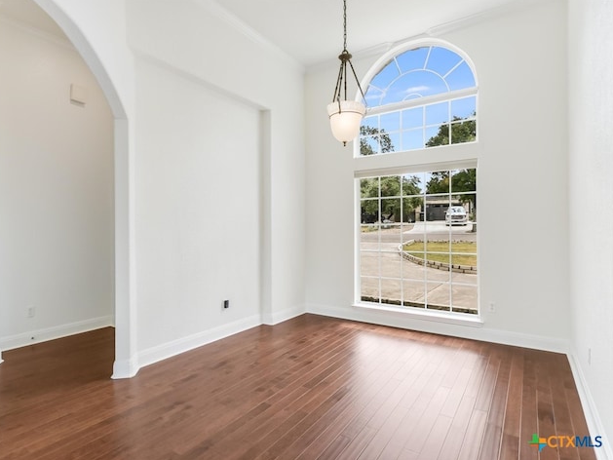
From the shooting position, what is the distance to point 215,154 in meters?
4.08

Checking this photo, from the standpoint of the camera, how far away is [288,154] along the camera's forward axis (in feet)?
16.6

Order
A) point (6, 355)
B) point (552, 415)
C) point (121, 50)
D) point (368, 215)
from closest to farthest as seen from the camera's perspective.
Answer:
point (552, 415), point (121, 50), point (6, 355), point (368, 215)

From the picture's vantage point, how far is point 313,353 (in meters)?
3.63

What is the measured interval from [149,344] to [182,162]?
6.24 ft

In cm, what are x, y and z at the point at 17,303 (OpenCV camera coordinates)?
(-325, 83, 380)

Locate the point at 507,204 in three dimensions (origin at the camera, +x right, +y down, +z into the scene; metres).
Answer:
(2.29, -0.29, 3.89)

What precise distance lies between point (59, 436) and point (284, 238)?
10.8 feet

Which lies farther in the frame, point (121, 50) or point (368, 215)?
point (368, 215)

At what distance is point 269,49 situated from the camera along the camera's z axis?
4646 mm

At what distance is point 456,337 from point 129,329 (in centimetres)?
361

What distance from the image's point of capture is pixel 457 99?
170 inches

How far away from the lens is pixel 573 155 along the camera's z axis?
127 inches

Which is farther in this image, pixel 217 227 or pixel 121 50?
pixel 217 227

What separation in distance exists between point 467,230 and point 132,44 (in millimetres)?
4124

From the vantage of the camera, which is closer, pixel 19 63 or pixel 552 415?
pixel 552 415

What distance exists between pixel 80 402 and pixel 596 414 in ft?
11.7

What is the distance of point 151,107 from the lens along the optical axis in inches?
132

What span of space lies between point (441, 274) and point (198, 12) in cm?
420

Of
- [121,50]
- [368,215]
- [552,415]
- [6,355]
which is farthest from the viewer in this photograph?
[368,215]

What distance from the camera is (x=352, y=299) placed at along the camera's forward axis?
16.3 feet

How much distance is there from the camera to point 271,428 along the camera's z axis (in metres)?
2.27

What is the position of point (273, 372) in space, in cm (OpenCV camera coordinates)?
(-31, 132, 314)
